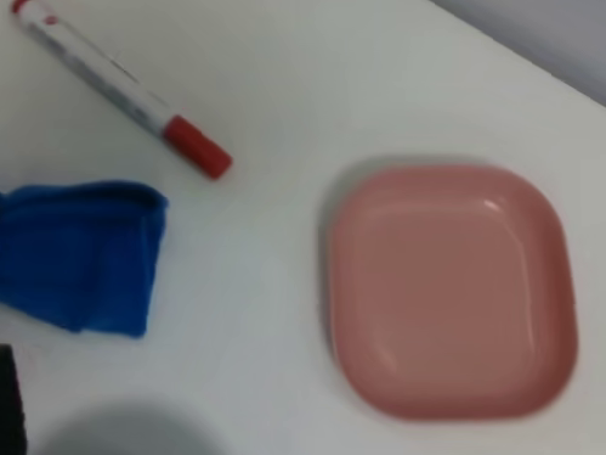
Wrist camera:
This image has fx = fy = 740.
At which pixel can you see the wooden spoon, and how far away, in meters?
wooden spoon not visible
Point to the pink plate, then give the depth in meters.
(452, 286), 0.397 m
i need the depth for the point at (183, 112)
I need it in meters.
0.406
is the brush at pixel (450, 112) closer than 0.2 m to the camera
not in this picture
